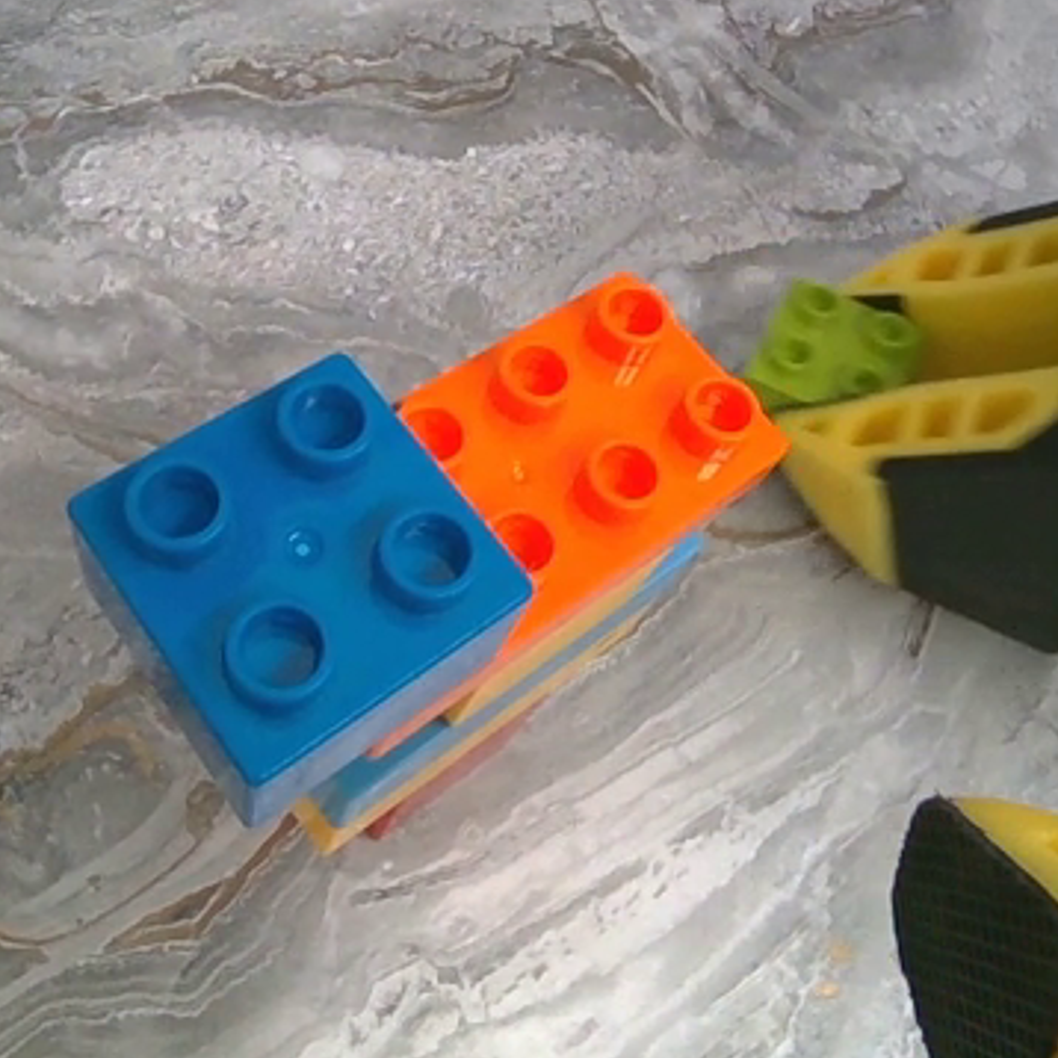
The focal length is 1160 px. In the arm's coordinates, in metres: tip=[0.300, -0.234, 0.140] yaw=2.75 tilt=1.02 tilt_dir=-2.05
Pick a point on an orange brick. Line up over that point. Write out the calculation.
Orange brick: pixel (598, 432)
Where the gripper would land: (318, 1023)
Error right in the picture ≈ 0.024 m
Error up in the picture ≈ 0.054 m
Picture right, in the arm's axes = (cos(yaw), sin(yaw)) = (cos(2.75), sin(2.75)) = (-0.924, 0.382)
Picture up, in the arm's axes = (-sin(yaw), cos(yaw)) = (-0.382, -0.924)
Move = error right · picture right + error up · picture up = 0.024 · (-0.924, 0.382) + 0.054 · (-0.382, -0.924) = (-0.043, -0.041) m
Target = tip + move = (0.300, -0.234) + (-0.043, -0.041) = (0.257, -0.275) m
Distance to move = √((-0.043)² + (-0.041)²) = 0.059 m
Lined up to begin with (within 0.02 m)? 0.059 ≥ 0.02, so no
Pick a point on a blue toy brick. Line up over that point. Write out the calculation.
Blue toy brick: pixel (308, 586)
Where the gripper would land: (318, 1023)
Error right in the picture ≈ -0.011 m
Error up in the picture ≈ 0.024 m
Picture right, in the arm's axes = (cos(yaw), sin(yaw)) = (cos(2.75), sin(2.75)) = (-0.924, 0.382)
Picture up, in the arm's axes = (-sin(yaw), cos(yaw)) = (-0.382, -0.924)
Move = error right · picture right + error up · picture up = -0.011 · (-0.924, 0.382) + 0.024 · (-0.382, -0.924) = (0.001, -0.026) m
Target = tip + move = (0.300, -0.234) + (0.001, -0.026) = (0.301, -0.260) m
Distance to move = √(0.001² + (-0.026)²) = 0.026 m
Lined up to begin with (within 0.02 m)? 0.026 ≥ 0.02, so no
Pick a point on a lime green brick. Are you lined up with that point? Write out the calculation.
Lime green brick: pixel (834, 350)
Where the gripper would land: (318, 1023)
Error right in the picture ≈ 0.105 m
Error up in the picture ≈ 0.131 m
Picture right, in the arm's axes = (cos(yaw), sin(yaw)) = (cos(2.75), sin(2.75)) = (-0.924, 0.382)
Picture up, in the arm's axes = (-sin(yaw), cos(yaw)) = (-0.382, -0.924)
Move = error right · picture right + error up · picture up = 0.105 · (-0.924, 0.382) + 0.131 · (-0.382, -0.924) = (-0.147, -0.081) m
Target = tip + move = (0.300, -0.234) + (-0.147, -0.081) = (0.153, -0.315) m
Distance to move = √((-0.147)² + (-0.081)²) = 0.168 m
Lined up (within 0.02 m)? 0.168 ≥ 0.02, so no
